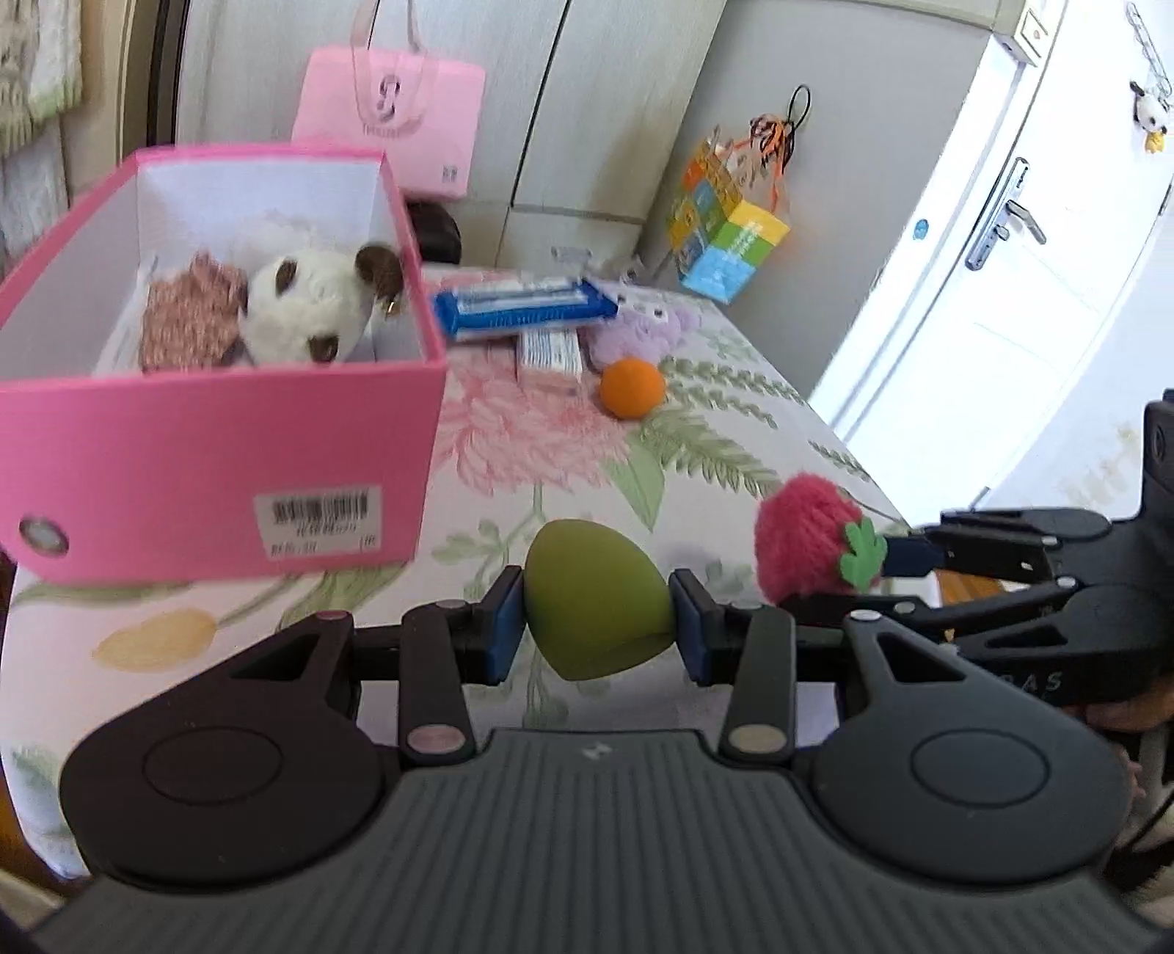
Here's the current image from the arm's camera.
<question>Splitting the image with a vertical line between the orange egg-shaped sponge and the panda plush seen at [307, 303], is the orange egg-shaped sponge in the left or right part?</question>
<answer>Right.</answer>
<question>Scanning sideways across the image, starting from which edge, right or left, would the panda plush turn up sooner?</question>
<answer>Left.</answer>
<question>To tow the pink box seen at [173, 475] toward the nearer side edge of the picture, do you pull it right?</question>
<answer>No.</answer>
